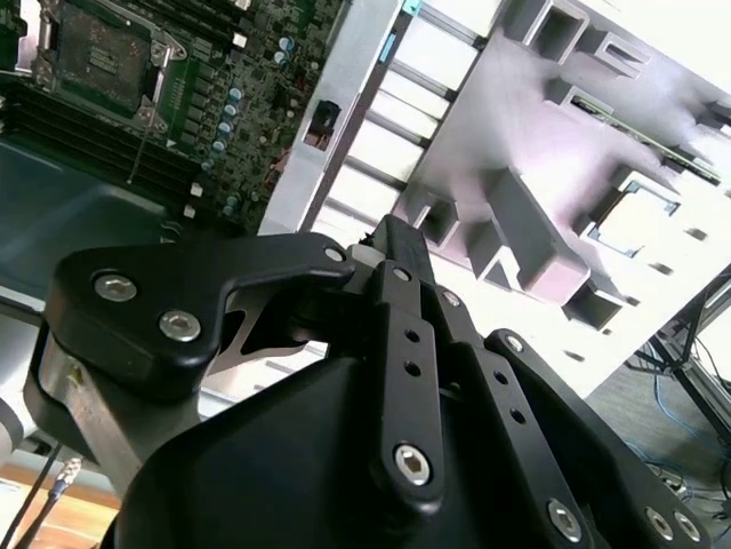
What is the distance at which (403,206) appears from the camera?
379mm

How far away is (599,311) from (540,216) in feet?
0.533

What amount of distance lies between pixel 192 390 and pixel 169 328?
11 mm

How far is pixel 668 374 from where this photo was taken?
1.103 metres

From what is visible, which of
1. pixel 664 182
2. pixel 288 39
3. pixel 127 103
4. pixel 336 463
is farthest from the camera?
pixel 664 182

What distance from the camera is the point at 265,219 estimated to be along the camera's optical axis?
0.206 meters

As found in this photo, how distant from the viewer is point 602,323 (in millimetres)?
387

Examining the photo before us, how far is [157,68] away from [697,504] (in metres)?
2.557

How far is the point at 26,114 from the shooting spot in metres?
0.331

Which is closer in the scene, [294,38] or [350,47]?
[350,47]

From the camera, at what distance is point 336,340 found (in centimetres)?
11.2

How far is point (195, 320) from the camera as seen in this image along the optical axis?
0.245ft

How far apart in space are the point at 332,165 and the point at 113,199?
0.576 ft

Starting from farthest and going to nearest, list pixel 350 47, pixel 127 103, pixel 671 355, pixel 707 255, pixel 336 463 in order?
pixel 671 355, pixel 707 255, pixel 127 103, pixel 350 47, pixel 336 463

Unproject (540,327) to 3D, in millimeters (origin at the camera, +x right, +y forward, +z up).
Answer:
(175, 447, -55)

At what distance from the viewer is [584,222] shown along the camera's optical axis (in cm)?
37.1

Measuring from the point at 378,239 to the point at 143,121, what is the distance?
0.265m

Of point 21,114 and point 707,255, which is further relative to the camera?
point 707,255

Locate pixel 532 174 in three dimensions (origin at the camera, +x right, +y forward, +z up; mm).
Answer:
(135, 359, 78)

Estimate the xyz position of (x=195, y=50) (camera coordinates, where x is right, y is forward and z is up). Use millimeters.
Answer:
(-115, 307, 151)

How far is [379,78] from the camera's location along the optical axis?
315mm

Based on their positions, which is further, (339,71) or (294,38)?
(294,38)

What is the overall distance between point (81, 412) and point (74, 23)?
32.8cm
